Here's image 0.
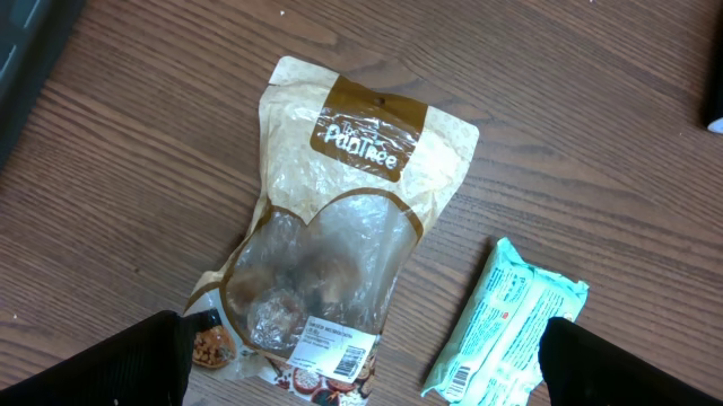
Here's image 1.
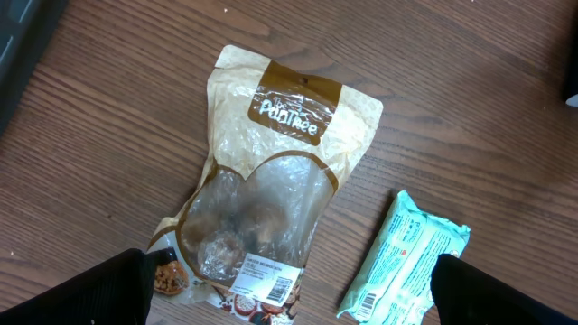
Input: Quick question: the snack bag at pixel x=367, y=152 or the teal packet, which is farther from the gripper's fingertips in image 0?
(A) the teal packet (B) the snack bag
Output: (A)
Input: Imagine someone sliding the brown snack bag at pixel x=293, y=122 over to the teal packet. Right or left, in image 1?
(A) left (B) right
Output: (B)
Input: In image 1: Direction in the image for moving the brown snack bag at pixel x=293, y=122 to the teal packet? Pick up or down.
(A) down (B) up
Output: (A)
